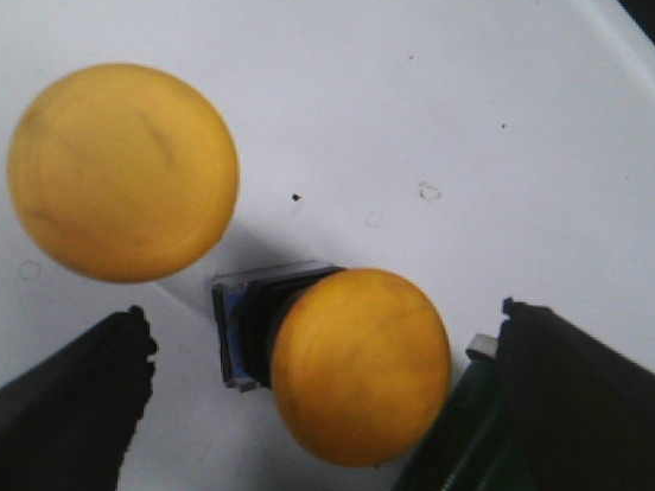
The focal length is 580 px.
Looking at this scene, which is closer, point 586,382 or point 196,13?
point 586,382

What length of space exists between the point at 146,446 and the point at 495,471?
0.098 metres

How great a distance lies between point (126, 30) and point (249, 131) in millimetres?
46

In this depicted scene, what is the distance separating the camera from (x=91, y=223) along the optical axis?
0.097 m

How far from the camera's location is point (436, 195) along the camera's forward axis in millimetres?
205

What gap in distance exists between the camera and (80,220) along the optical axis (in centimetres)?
9.7

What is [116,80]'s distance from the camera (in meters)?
0.099

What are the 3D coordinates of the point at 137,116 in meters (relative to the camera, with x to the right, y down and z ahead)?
(-0.033, -0.022, 0.099)

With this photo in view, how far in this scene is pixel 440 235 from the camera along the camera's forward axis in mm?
207

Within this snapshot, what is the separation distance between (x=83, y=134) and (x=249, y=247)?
0.089 meters

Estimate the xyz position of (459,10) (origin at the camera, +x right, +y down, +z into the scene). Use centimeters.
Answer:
(4.8, -8.5, 20.7)

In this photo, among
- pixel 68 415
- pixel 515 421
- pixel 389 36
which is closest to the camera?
pixel 68 415

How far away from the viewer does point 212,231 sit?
0.106 m

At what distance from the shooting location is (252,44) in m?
0.180

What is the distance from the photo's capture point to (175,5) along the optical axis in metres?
0.172

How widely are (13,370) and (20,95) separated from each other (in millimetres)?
75

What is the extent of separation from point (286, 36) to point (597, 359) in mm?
138

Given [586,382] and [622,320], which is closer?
[586,382]

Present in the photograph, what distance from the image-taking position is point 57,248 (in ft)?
0.317

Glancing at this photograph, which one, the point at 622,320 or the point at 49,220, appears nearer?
the point at 49,220

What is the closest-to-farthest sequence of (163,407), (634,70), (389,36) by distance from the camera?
(163,407) < (389,36) < (634,70)

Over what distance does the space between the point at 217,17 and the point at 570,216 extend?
150mm

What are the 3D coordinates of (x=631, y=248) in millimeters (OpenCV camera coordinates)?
(123, 1, 239)
